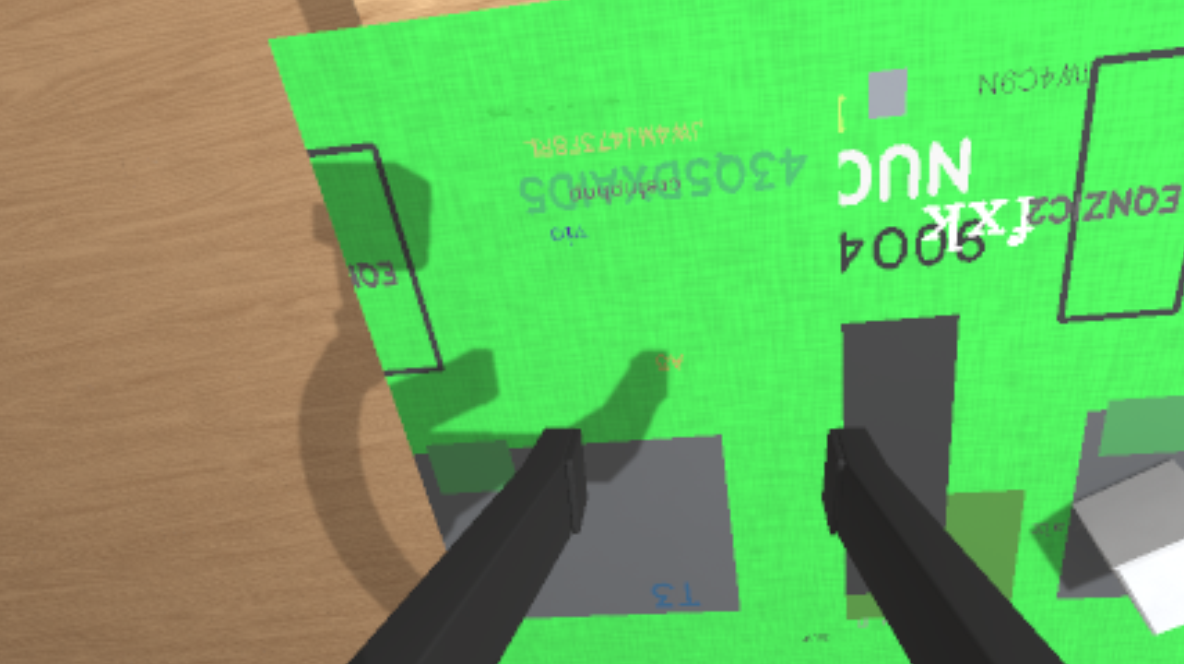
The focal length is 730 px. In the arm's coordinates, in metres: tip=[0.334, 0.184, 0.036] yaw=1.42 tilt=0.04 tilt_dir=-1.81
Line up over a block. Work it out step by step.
Block: pixel (1168, 546)
Going straight down, the gripper lands at: (716, 279)
Gap right in the picture ~ 0.187 m
Gap up in the picture ~ -0.096 m
Picture right, in the arm's axes = (cos(yaw), sin(yaw)) = (cos(1.42), sin(1.42)) = (0.150, 0.989)
Picture up, in the arm's axes = (-sin(yaw), cos(yaw)) = (-0.989, 0.150)
Move = gap right * picture right + gap up * picture up = 0.187 * (0.150, 0.989) + (-0.096) * (-0.989, 0.150) = (0.123, 0.171) m
New position = tip + move = (0.334, 0.184) + (0.123, 0.171) = (0.457, 0.355) m
Length of the move = sqrt(0.123**2 + 0.171**2) = 0.211 m
Lined up before the move (within 0.02 m)? 0.211 >= 0.02, so no
